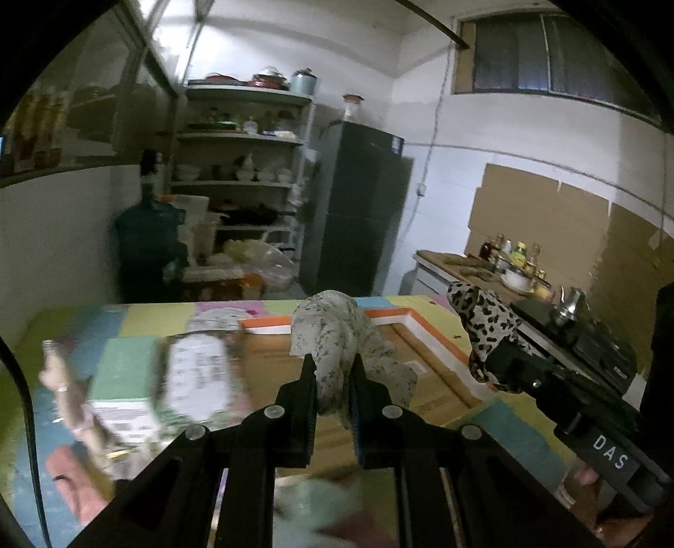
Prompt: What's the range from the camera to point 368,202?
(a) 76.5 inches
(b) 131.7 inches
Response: a

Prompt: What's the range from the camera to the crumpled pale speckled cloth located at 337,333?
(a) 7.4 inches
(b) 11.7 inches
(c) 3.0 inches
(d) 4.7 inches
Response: d

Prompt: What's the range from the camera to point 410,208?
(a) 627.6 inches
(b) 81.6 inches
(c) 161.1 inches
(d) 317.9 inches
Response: b

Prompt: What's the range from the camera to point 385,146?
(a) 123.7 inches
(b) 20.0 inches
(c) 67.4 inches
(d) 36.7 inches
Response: c

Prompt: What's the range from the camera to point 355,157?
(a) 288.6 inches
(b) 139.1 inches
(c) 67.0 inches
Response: c

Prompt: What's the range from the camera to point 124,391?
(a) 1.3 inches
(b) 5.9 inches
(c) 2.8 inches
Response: b

